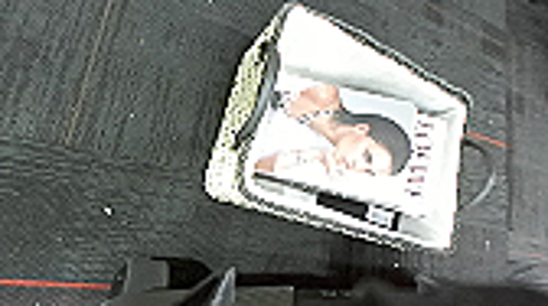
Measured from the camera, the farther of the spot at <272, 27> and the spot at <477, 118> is the spot at <477, 118>.
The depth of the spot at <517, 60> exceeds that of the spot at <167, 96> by 42.8 centimetres.
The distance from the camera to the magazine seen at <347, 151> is 45.5 centimetres.
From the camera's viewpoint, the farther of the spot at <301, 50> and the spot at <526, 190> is the spot at <526, 190>.
